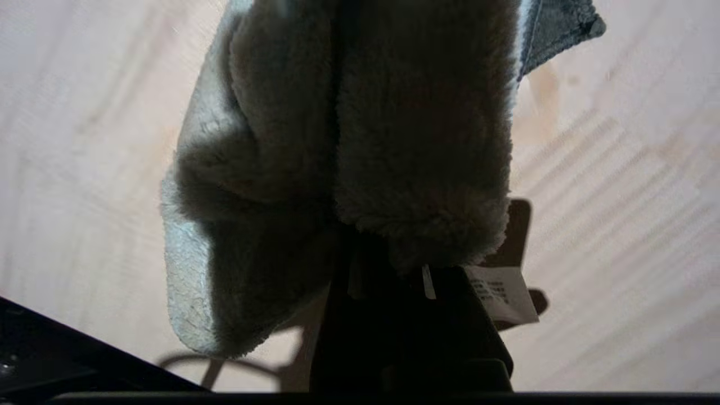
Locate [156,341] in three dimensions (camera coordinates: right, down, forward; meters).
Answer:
(-0.099, 0.066, 0.173)

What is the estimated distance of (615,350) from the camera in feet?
0.565

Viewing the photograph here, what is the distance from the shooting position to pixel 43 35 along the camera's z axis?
0.122 meters

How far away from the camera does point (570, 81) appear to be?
0.413ft

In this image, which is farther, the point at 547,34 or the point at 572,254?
the point at 572,254

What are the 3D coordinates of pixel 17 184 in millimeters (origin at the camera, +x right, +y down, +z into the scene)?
(-137, -8, 142)

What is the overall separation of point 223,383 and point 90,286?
0.077 meters

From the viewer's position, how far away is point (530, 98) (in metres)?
0.128

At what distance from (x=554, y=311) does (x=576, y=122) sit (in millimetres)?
86

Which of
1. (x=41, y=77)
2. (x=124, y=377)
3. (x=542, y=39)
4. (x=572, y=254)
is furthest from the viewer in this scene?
(x=124, y=377)

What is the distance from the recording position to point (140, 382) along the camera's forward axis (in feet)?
0.965

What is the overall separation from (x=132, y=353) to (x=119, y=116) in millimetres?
115

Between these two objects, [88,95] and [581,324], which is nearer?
[88,95]

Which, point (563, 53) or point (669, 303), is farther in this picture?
point (669, 303)

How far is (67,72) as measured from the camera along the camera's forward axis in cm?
12.6

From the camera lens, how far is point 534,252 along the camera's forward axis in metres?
0.152

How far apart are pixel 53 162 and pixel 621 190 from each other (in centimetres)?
22.3

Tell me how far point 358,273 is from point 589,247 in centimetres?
11.4

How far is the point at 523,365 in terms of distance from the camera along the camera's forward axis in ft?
0.578

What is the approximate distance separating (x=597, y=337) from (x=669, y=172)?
8.2 centimetres

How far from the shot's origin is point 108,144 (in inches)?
5.35

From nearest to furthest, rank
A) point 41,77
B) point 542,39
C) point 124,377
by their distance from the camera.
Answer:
point 542,39 → point 41,77 → point 124,377

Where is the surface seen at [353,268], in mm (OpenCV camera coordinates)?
(-2, 16, 93)
